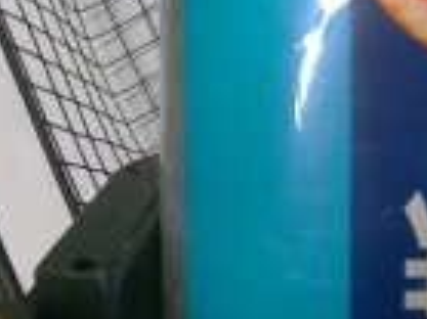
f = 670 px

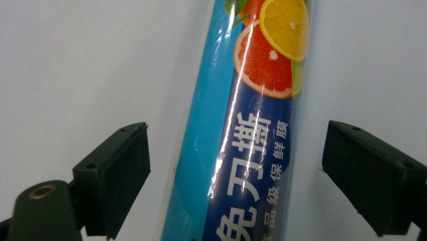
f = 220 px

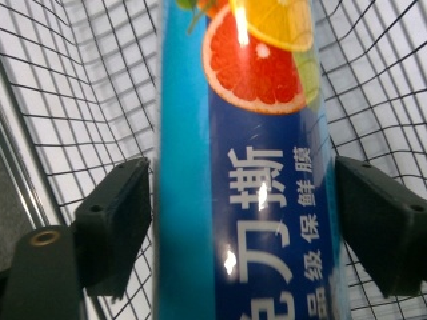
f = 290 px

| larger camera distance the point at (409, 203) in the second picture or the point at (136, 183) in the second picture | the point at (136, 183) in the second picture |
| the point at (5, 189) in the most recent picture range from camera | 98.1 centimeters |
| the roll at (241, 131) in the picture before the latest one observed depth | 8.5 centimeters |
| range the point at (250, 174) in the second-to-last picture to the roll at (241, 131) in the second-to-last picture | 1.7 centimeters |
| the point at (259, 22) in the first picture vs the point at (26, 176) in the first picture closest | the point at (259, 22) in the first picture |
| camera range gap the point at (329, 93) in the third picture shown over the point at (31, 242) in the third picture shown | 9.2 centimeters |
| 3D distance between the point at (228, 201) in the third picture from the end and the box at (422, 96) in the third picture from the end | 2.0 centimeters |
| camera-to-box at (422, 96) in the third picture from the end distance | 5.5 centimeters |
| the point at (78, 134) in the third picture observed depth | 18.8 centimeters |
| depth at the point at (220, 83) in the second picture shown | 9.2 centimeters |
